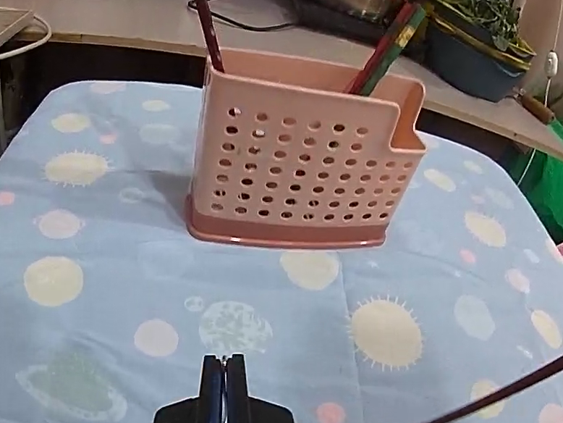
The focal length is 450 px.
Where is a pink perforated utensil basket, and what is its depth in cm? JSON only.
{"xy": [297, 161], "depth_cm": 31.9}
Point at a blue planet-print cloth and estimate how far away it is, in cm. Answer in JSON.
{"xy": [72, 308], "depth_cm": 29.7}
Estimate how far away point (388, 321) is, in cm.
33.4
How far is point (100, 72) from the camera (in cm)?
65.6
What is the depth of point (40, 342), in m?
0.273
